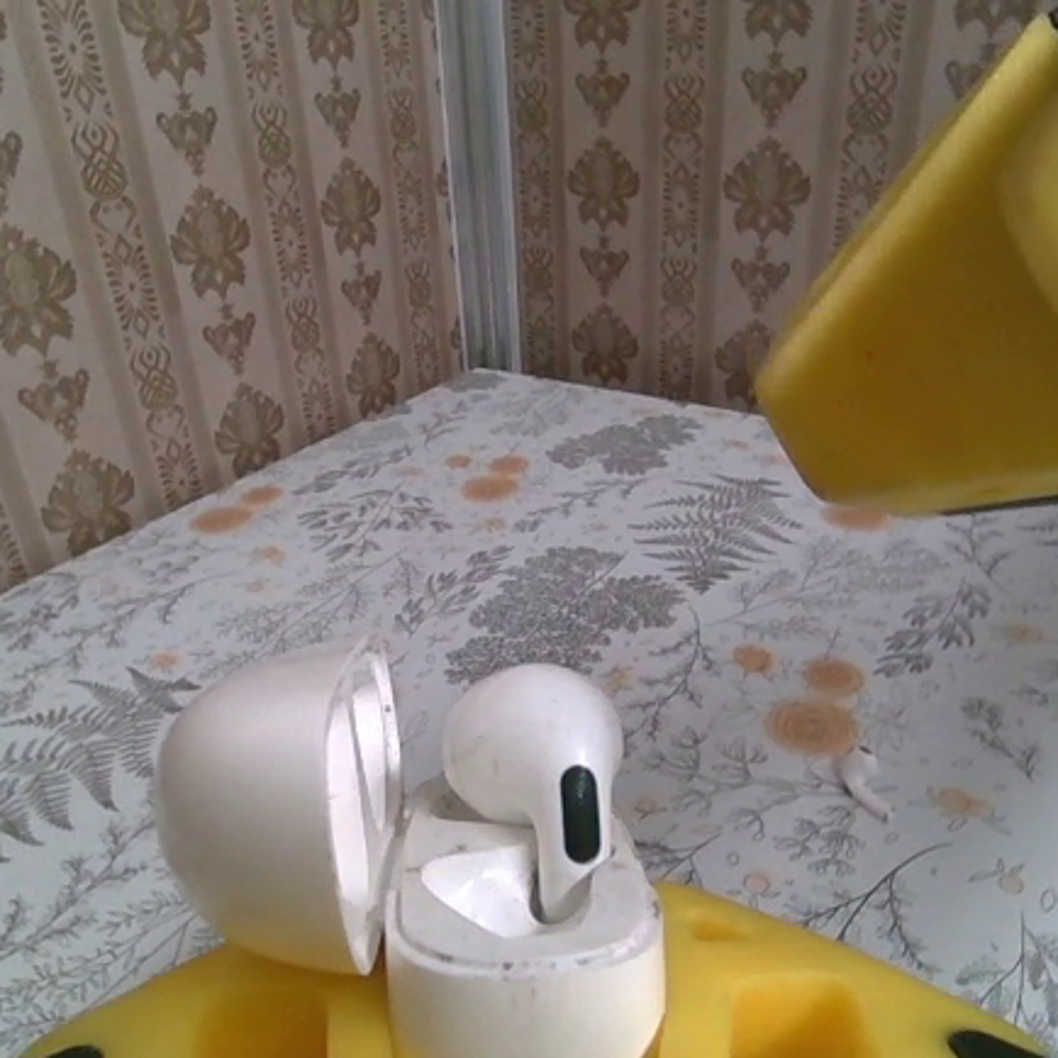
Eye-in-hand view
Query: How much is the width of the lid? A rough figure will do. Answer in a sentence.
Result: The real-world width of the lid is close to 2 cm.
